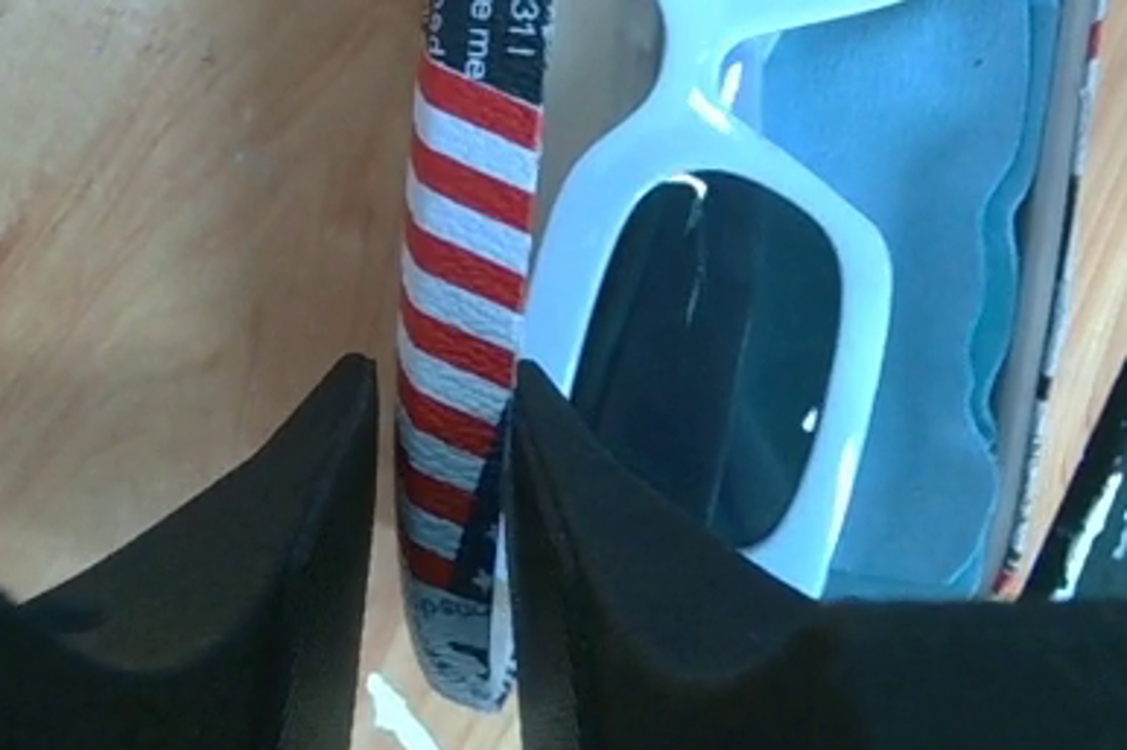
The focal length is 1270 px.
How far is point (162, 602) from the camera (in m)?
0.076
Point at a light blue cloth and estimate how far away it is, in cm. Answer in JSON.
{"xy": [909, 89], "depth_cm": 16.3}
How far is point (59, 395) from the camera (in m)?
0.161
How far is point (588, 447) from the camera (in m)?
0.111
